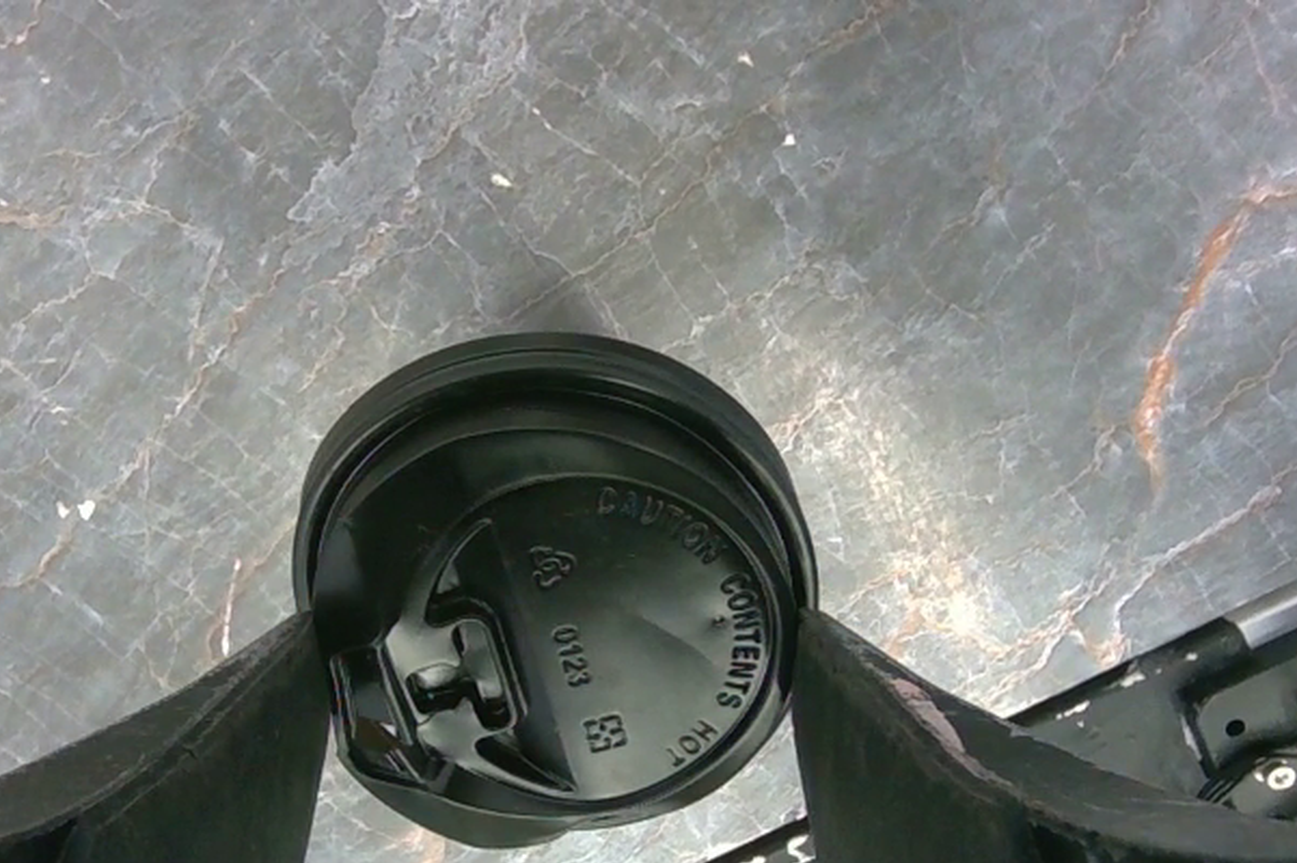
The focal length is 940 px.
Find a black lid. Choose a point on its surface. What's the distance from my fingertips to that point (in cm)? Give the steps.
Where the fingertips would meet: at (559, 637), depth ≈ 14.9 cm
Black lid: at (560, 581), depth ≈ 13.7 cm
Forward = object depth − fingertip depth = 13.7 − 14.9 = -1.2 cm
Right of the fingertips ≈ 0.0 cm
Down from the fingertips ≈ -1.0 cm
Straight-line distance = √(forward² + right² + down²) = √((-1.2)² + 0.0² + (-1.0)²) = 1.6 cm
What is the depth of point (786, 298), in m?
0.266
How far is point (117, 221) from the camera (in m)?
0.263
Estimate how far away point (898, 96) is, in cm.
25.0
